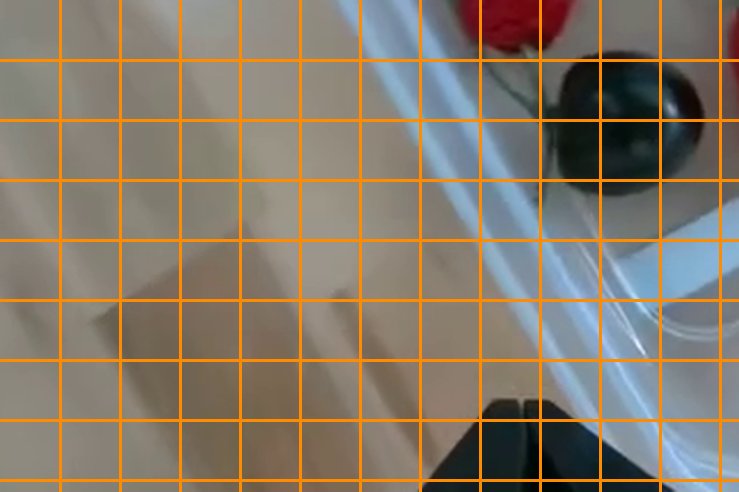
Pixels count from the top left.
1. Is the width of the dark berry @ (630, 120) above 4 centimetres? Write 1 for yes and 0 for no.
0
